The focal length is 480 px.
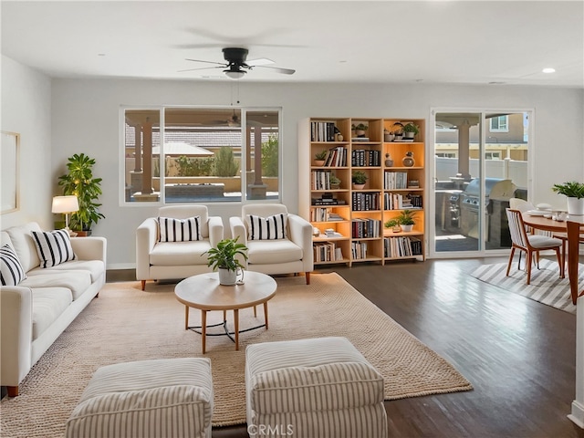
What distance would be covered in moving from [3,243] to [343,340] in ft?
10.6

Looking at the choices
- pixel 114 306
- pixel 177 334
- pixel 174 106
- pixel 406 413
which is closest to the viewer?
pixel 406 413

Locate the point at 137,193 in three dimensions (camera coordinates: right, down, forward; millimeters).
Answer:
(-2182, -354, 6707)

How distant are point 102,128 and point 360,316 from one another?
14.2 ft

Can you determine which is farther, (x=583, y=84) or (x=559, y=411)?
(x=583, y=84)

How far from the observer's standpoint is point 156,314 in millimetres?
4543

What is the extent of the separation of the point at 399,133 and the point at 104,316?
4.61m

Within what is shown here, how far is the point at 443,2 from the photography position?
3.43 meters

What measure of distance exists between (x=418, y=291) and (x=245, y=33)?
3.25 metres

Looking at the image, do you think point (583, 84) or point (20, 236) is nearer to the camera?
point (20, 236)

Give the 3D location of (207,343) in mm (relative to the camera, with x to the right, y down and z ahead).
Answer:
(-674, 995, 3797)

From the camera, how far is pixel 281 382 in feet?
7.02

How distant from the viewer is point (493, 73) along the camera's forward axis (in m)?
6.16

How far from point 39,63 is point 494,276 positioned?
19.4ft

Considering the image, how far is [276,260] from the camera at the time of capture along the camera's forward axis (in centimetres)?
549

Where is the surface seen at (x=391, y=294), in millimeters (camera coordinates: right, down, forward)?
(1087, 826, 5219)

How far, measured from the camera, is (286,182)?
6.93 m

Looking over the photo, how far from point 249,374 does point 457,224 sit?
580 centimetres

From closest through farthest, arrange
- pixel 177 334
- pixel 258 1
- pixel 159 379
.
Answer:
pixel 159 379
pixel 258 1
pixel 177 334

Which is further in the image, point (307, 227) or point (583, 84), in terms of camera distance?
point (583, 84)

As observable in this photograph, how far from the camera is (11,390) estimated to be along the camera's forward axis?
2910mm

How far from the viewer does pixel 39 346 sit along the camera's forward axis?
3264mm

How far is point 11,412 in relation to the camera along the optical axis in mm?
2709
